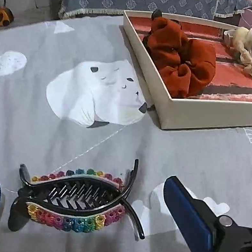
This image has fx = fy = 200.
Q1. Could you work out the distance between the rainbow hair clip at <76, 202> and the point at <136, 22>?
A1. Roughly 311 millimetres.

Q2. Could you work out the distance between the point at <21, 114> and the point at <132, 45>?
A2. Roughly 173 millimetres.

Q3. Could you work out the distance between the point at <81, 235> and the point at <119, 87>?
A3. Roughly 144 millimetres.

Q4. Could you work out the distance between the point at <19, 146> and the point at <116, 25>?
A4. Roughly 269 millimetres.

Q5. Which sits in front relative to the camera, the rainbow hair clip at <76, 202> or the point at <132, 45>?
A5. The rainbow hair clip at <76, 202>.

Q6. Who's closer to the camera, the point at <116, 25> or the point at <119, 87>?
A6. The point at <119, 87>.

